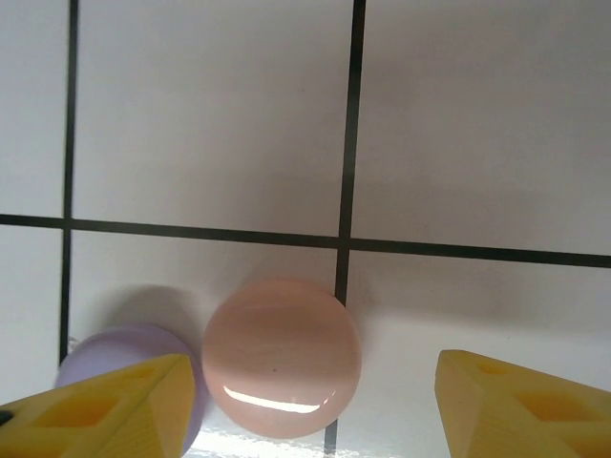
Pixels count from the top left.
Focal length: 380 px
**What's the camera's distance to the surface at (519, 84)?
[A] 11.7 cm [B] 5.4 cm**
[A]

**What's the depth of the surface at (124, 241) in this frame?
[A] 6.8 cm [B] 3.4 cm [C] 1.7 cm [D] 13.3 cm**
[D]

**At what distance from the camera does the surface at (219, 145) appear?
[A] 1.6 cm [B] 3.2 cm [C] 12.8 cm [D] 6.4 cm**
[C]

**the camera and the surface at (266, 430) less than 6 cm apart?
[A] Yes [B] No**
[B]

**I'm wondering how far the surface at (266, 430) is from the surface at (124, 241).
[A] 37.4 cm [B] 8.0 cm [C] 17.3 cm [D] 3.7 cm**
[B]

